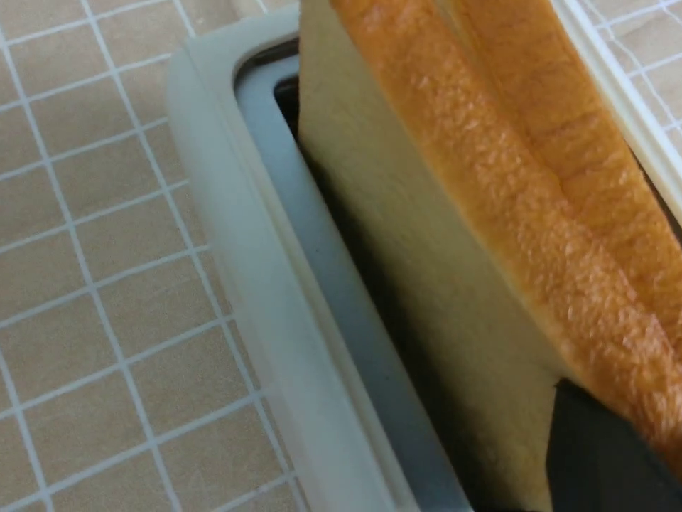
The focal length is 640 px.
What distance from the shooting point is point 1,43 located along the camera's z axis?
1.222 ft

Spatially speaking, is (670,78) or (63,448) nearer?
(63,448)

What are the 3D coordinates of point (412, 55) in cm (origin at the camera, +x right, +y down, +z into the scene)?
(1.3, -3.5, 11.3)

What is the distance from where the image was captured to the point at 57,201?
33.9 cm

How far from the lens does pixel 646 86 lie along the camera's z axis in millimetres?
394

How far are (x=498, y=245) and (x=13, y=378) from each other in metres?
0.271

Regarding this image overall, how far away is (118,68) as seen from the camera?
372 mm

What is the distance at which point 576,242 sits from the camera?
0.349 ft

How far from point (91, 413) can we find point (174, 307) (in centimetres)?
6.0

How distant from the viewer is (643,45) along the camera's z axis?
40.7 centimetres

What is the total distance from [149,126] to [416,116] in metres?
0.278

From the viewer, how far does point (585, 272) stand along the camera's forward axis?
105 millimetres

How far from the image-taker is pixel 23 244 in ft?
1.079

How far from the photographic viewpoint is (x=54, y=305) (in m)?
0.318

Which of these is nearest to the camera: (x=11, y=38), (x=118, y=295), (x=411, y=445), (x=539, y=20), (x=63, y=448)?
(x=539, y=20)

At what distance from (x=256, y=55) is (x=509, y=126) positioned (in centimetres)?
9.4

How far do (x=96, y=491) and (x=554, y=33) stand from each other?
26.9 cm

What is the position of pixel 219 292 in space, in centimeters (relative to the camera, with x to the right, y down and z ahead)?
(-6.1, 1.8, 32.4)

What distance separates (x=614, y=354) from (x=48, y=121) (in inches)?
13.20

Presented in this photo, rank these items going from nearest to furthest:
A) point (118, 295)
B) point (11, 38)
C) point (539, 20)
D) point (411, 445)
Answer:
point (539, 20), point (411, 445), point (118, 295), point (11, 38)

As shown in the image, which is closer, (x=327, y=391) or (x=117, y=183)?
(x=327, y=391)

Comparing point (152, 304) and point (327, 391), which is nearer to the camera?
point (327, 391)

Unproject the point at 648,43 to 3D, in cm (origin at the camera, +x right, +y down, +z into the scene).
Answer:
(19.9, -13.8, 40.8)
